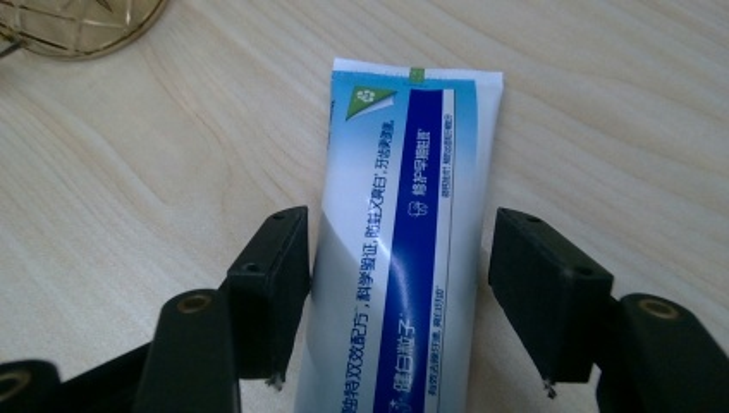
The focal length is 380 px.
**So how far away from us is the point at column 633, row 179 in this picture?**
Around 12.1 centimetres

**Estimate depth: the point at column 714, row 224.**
Around 11.5 centimetres

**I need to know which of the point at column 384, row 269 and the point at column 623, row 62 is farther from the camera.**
The point at column 623, row 62

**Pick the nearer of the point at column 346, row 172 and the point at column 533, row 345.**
The point at column 533, row 345

